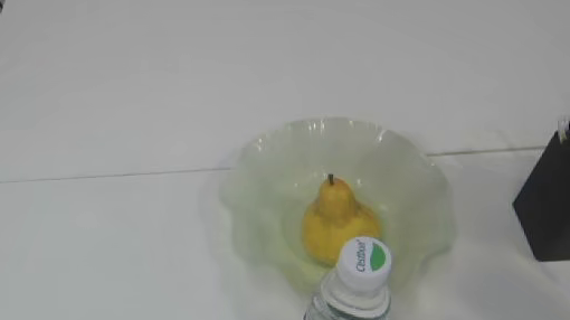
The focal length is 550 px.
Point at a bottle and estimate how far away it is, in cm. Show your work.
Pixel: (349, 311)
Edges: (308, 306), (388, 314)
Size in pixels = √((388 - 308)² + (314 - 306)²) = 80 px
Actual size ≈ 5.7 cm
Distance from the camera = focal length · actual size / size in pixels = 550 · 5.7 / 80 = 39.2 cm
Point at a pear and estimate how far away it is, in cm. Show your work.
Pixel: (338, 222)
Edges: (305, 250), (359, 200)
Size in pixels = √((359 - 305)² + (250 - 200)²) = 74 px
Actual size ≈ 7.0 cm
Distance from the camera = focal length · actual size / size in pixels = 550 · 7.0 / 74 = 52.0 cm
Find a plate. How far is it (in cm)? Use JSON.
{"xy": [414, 188], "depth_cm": 54.9}
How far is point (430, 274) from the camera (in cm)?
53.2
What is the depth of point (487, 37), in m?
0.730
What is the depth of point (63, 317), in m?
0.532
